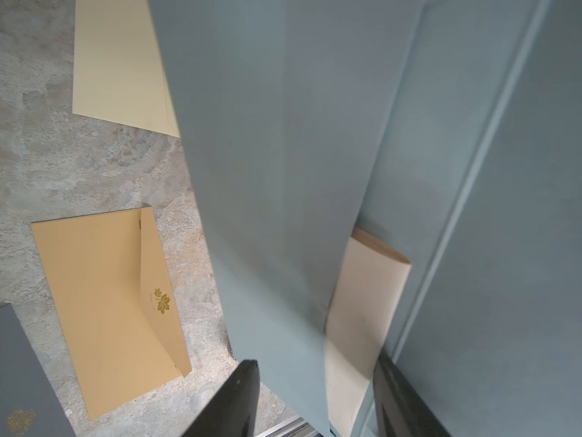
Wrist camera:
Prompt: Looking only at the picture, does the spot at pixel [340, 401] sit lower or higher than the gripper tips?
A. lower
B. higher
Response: A. lower

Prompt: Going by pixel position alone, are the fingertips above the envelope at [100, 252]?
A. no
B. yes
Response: A. no

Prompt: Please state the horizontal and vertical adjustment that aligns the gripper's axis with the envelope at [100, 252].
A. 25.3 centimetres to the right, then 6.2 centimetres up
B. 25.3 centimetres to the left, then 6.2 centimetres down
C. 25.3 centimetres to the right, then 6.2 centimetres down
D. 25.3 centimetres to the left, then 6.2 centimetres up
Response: B. 25.3 centimetres to the left, then 6.2 centimetres down

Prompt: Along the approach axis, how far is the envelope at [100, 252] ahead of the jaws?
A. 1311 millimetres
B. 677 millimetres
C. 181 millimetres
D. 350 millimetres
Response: C. 181 millimetres

